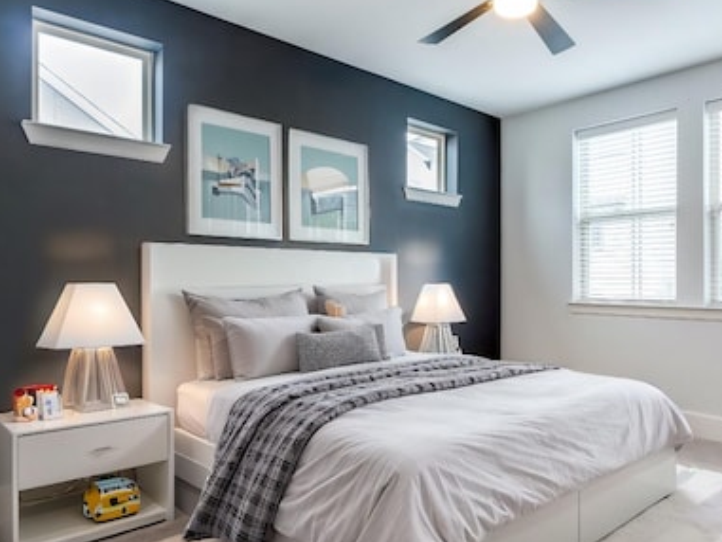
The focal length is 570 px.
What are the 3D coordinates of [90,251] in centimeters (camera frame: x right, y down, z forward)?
(-131, -9, 309)

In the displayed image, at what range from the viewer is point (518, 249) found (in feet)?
16.3

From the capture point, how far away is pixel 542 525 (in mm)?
1962

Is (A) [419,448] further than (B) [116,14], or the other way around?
(B) [116,14]

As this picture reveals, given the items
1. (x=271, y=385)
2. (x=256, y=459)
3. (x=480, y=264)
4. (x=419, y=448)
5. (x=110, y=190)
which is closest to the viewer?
(x=419, y=448)

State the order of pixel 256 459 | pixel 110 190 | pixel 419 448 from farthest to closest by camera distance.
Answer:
pixel 110 190, pixel 256 459, pixel 419 448

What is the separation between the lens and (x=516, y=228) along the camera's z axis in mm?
5002

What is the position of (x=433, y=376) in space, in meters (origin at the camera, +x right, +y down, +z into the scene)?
(0.35, 0.50, 2.69)

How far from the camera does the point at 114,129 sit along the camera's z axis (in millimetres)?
3291

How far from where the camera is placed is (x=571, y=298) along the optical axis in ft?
14.8

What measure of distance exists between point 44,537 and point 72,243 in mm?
1325

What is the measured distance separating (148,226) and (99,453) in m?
1.22

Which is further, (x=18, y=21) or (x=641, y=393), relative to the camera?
(x=18, y=21)

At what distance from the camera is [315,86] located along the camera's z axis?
3931 mm

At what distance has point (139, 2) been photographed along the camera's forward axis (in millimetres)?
3265

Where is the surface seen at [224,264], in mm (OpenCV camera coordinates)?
(-748, -33, 3415)

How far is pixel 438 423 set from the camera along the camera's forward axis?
197 centimetres

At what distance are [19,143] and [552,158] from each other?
143 inches

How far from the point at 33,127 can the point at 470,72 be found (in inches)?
105

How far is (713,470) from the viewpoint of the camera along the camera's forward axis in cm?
295

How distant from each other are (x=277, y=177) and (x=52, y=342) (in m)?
1.60

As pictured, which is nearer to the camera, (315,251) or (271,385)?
(271,385)

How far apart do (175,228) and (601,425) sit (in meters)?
2.45
